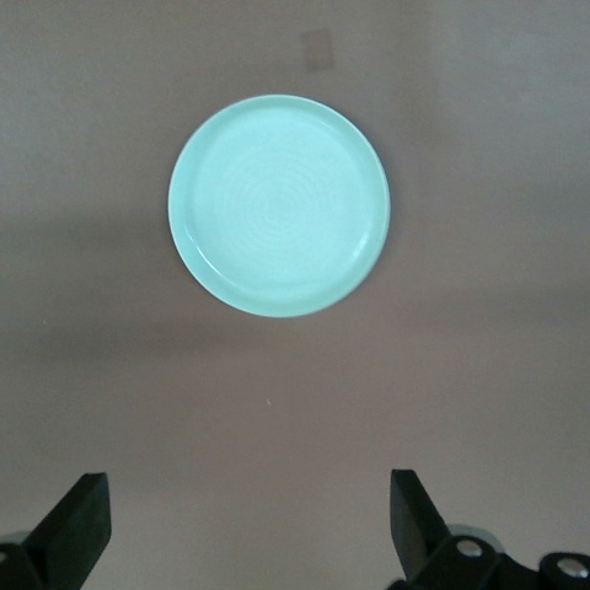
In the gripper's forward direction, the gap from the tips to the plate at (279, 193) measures 26.0 cm.
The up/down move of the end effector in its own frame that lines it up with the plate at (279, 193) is 13.2 cm up.
